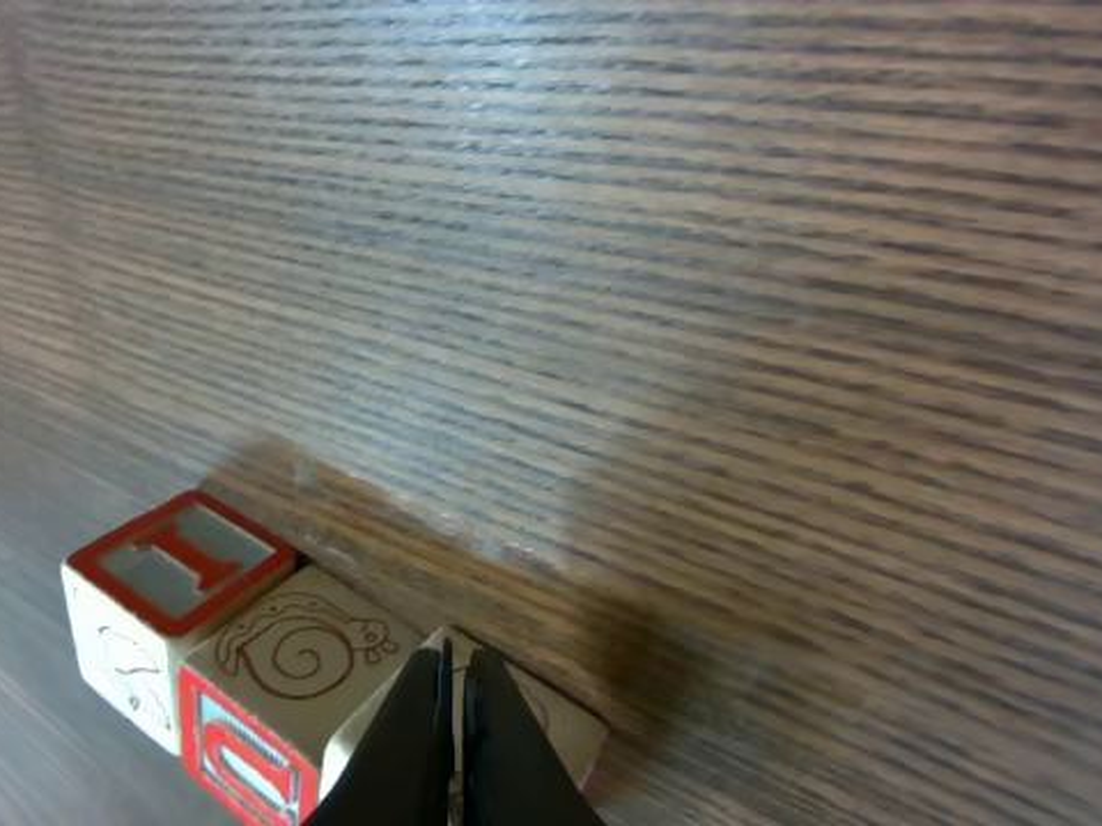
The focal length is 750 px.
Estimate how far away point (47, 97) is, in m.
0.132
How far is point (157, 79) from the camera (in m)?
0.116
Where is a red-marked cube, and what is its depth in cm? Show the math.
Position in the image: (175, 572)
Edges: (98, 692), (220, 500)
Apparent size = sqrt((220 - 98)**2 + (692 - 500)**2) = 227 px
Actual size ~ 4.1 cm
Depth = focal length * actual size / apparent size = 750 * 4.1 / 227 = 13.5 cm
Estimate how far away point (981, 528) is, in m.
0.074
